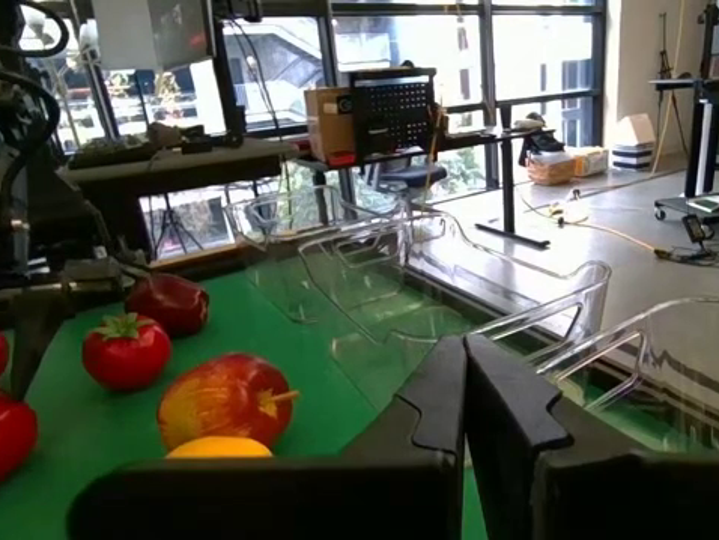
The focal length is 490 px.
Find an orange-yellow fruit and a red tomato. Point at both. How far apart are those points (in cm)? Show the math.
Orange-yellow fruit: at (211, 445), depth ≈ 27.8 cm
Red tomato: at (124, 346), depth ≈ 42.8 cm
Difference across the image ≈ 14.6 cm
Depth difference = 42.8 - 27.8 = 15.0 cm
Straight-line distance = √(difference across the image² + depth difference²) = √(14.6² + 15.0²) = 20.9 cm
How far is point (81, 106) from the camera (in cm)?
297.7
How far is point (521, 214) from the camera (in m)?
4.199
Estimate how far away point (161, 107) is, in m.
3.155
